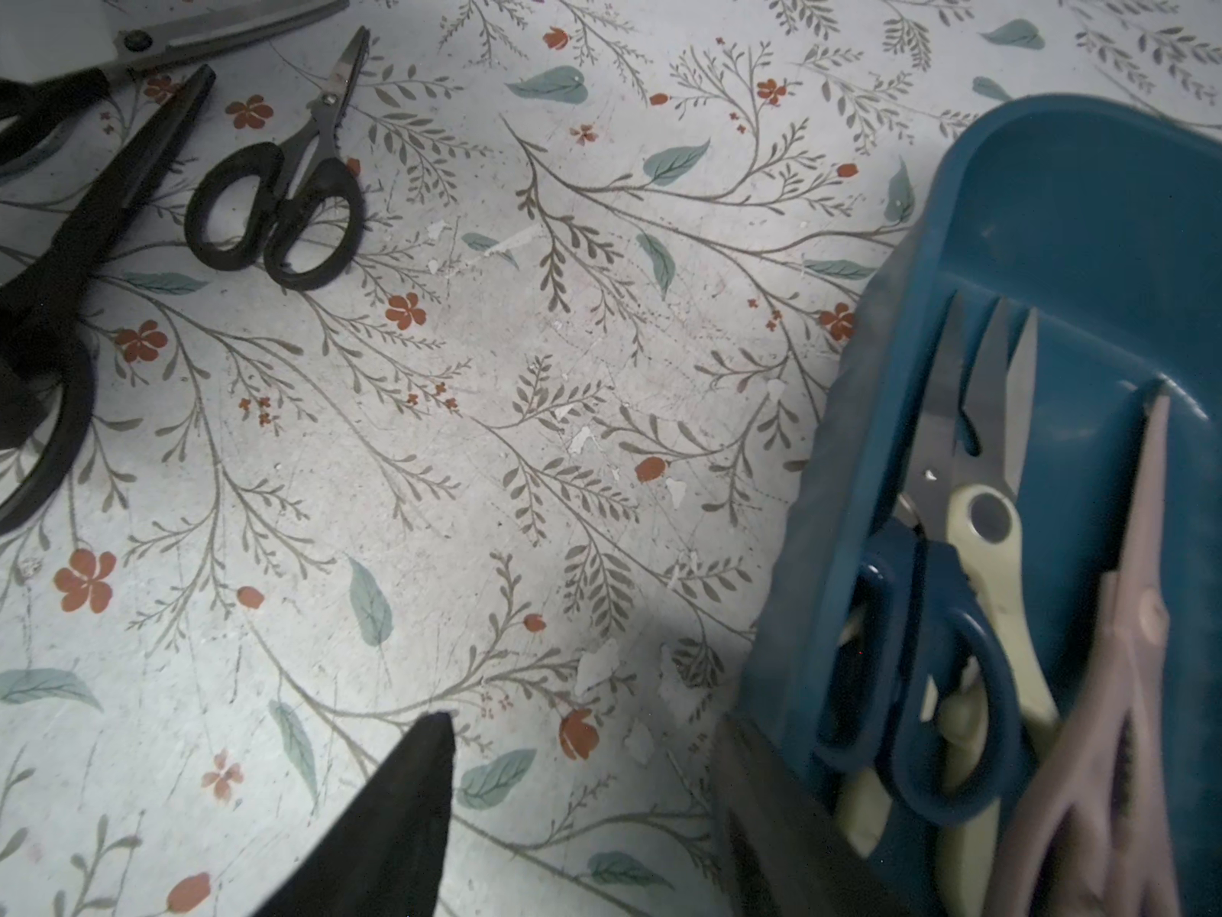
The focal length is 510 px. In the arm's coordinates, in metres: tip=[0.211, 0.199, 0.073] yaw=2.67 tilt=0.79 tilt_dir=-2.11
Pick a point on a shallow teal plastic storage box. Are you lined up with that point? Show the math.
Shallow teal plastic storage box: pixel (1170, 250)
Spot straight below the gripper: (577, 699)
Gap right in the image ≈ 0.184 m
Gap up in the image ≈ 0.126 m
Image right, in the arm's axes = (cos(yaw), sin(yaw)) = (cos(2.67), sin(2.67)) = (-0.891, 0.454)
Image up, in the arm's axes = (-sin(yaw), cos(yaw)) = (-0.454, -0.891)
Move = gap right * image right + gap up * image up = 0.184 * (-0.891, 0.454) + 0.126 * (-0.454, -0.891) = (-0.221, -0.029) m
New position = tip + move = (0.211, 0.199) + (-0.221, -0.029) = (-0.010, 0.170) m
Distance to move = sqrt((-0.221)^2 + (-0.029)^2) = 0.223 m
Lined up (within 0.02 m)? 0.223 >= 0.02, so no
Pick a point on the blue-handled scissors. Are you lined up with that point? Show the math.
Blue-handled scissors: pixel (926, 625)
Spot straight below the gripper: (577, 699)
Gap right in the image ≈ 0.095 m
Gap up in the image ≈ 0.020 m
Image right, in the arm's axes = (cos(yaw), sin(yaw)) = (cos(2.67), sin(2.67)) = (-0.891, 0.454)
Image up, in the arm's axes = (-sin(yaw), cos(yaw)) = (-0.454, -0.891)
Move = gap right * image right + gap up * image up = 0.095 * (-0.891, 0.454) + 0.020 * (-0.454, -0.891) = (-0.094, 0.025) m
New position = tip + move = (0.211, 0.199) + (-0.094, 0.025) = (0.117, 0.224) m
Distance to move = sqrt((-0.094)^2 + 0.025^2) = 0.097 m
Lined up (within 0.02 m)? 0.097 >= 0.02, so no
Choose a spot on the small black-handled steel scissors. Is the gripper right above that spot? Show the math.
Small black-handled steel scissors: pixel (279, 218)
Spot straight below the gripper: (577, 699)
Gap right in the image ≈ -0.113 m
Gap up in the image ≈ 0.152 m
Image right, in the arm's axes = (cos(yaw), sin(yaw)) = (cos(2.67), sin(2.67)) = (-0.891, 0.454)
Image up, in the arm's axes = (-sin(yaw), cos(yaw)) = (-0.454, -0.891)
Move = gap right * image right + gap up * image up = -0.113 * (-0.891, 0.454) + 0.152 * (-0.454, -0.891) = (0.032, -0.187) m
New position = tip + move = (0.211, 0.199) + (0.032, -0.187) = (0.243, 0.012) m
Distance to move = sqrt(0.032^2 + (-0.187)^2) = 0.190 m
Lined up (within 0.02 m)? 0.190 >= 0.02, so no
